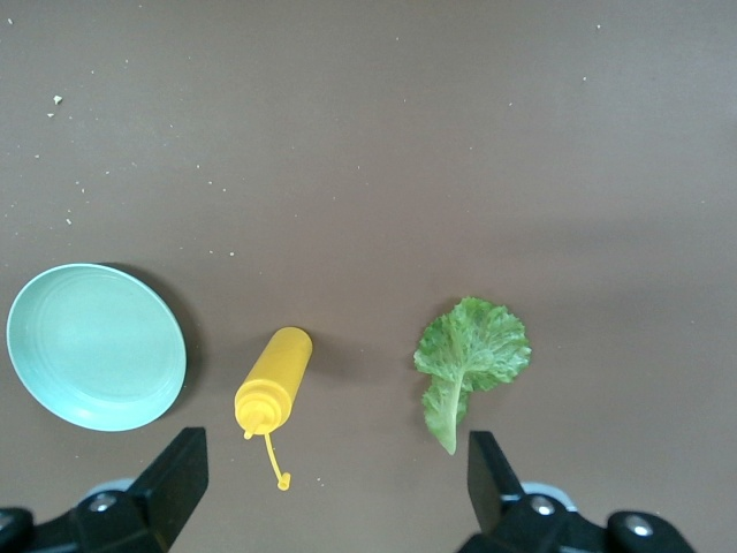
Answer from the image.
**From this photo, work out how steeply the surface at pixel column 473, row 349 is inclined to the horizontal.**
11°

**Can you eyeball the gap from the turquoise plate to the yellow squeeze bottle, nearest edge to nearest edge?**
10 centimeters

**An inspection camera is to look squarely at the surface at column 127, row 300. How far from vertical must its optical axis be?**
8°

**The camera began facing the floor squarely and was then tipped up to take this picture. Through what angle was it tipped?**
14°

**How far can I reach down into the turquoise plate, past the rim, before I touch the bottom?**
2 centimeters

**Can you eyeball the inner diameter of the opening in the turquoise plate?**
19 centimeters

